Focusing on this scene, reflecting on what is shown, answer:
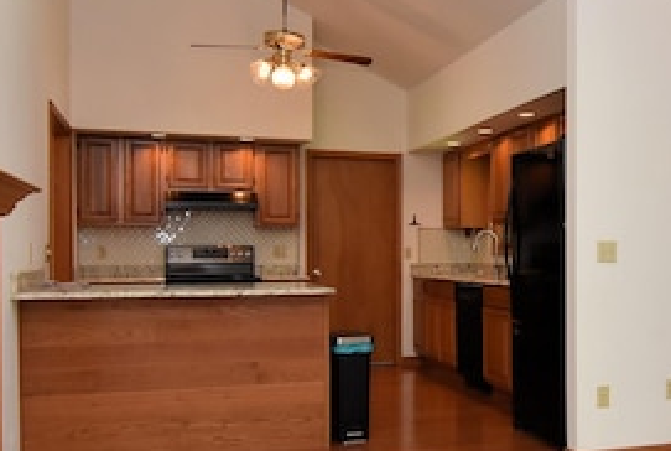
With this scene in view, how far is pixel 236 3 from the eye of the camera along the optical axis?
6956 millimetres

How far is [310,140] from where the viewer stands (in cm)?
720

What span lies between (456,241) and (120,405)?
420cm

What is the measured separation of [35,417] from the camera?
434 cm

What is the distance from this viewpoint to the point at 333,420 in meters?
4.74

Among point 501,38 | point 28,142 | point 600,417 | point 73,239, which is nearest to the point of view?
point 600,417

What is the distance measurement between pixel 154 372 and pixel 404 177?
411 centimetres

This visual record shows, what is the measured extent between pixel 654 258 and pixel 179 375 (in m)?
2.63

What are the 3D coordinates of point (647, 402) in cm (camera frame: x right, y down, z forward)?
(171, 98, 408)

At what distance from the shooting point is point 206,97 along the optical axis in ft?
22.4

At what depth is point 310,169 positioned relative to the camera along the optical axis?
784 cm

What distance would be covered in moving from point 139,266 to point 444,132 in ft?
9.23

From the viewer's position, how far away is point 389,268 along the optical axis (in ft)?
26.1

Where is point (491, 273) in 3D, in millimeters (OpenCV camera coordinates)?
(1356, 419, 6706)

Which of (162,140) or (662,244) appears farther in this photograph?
(162,140)

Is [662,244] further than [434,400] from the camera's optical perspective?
No

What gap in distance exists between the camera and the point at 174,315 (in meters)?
4.41

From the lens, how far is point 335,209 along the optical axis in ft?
26.0

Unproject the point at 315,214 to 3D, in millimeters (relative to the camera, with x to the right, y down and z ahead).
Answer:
(-148, -101, 7877)

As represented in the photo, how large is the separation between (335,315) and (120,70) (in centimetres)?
291

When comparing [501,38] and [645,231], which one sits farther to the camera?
[501,38]

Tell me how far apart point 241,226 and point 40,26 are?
2.65m

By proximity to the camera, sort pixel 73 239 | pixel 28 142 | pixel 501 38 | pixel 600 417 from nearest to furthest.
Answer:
pixel 600 417 < pixel 28 142 < pixel 501 38 < pixel 73 239
